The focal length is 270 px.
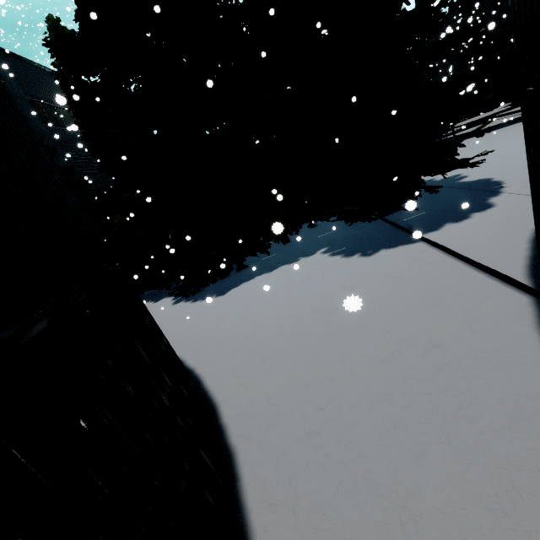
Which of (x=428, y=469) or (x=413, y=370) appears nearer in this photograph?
(x=428, y=469)

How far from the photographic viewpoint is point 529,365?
2980 mm

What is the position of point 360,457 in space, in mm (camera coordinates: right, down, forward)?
(953, 1973, 2838)

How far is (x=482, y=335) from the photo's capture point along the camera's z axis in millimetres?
3584

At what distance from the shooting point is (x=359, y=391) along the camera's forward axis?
3586 millimetres

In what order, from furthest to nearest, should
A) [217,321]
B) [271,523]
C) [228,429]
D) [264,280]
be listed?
[264,280]
[217,321]
[228,429]
[271,523]

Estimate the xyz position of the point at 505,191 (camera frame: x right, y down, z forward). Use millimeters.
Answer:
(6186, -2047, 7082)

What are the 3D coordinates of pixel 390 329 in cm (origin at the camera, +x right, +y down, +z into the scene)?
(197, 97, 441)

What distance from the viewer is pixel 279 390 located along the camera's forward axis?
13.8 feet

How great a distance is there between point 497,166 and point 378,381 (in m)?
11.2

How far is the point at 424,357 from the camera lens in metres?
3.64

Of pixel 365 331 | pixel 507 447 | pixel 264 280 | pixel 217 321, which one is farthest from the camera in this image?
pixel 264 280

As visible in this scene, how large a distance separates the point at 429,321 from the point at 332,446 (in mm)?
2420

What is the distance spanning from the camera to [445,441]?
2650mm

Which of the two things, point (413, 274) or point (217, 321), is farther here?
point (217, 321)

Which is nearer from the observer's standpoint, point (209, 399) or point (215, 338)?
point (209, 399)

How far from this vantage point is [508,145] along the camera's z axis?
1249 cm

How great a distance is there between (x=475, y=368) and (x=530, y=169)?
93.4 inches

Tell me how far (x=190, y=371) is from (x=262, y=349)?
172cm

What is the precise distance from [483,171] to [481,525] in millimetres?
11771

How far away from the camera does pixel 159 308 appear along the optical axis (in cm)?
1145

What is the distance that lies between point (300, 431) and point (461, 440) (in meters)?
1.71

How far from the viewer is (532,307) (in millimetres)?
3643
